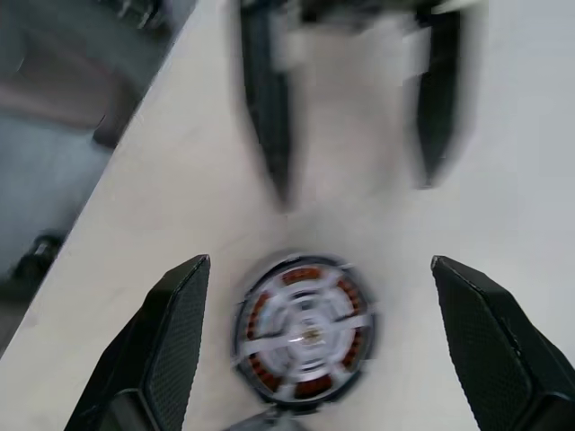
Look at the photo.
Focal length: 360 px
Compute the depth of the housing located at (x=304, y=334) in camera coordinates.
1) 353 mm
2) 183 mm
2)
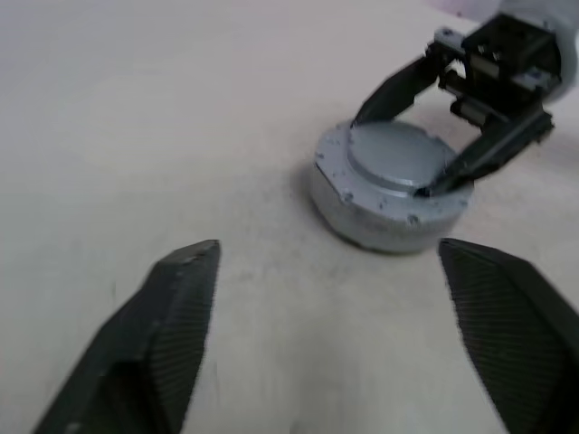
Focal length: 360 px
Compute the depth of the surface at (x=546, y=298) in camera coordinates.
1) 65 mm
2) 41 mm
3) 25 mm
1)
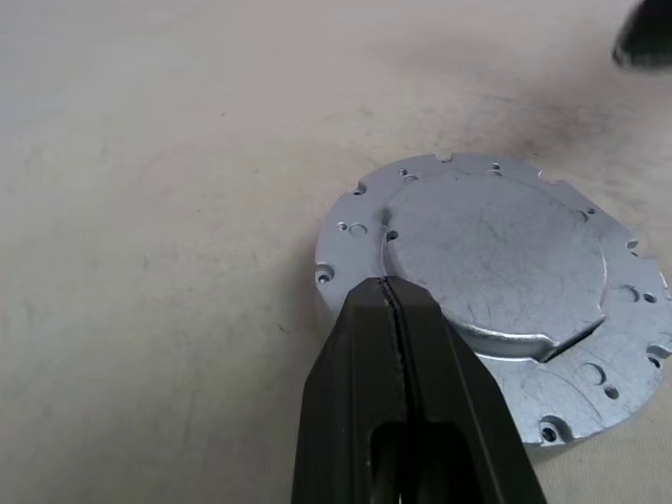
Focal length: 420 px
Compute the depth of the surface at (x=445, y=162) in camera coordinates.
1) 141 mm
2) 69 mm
1)
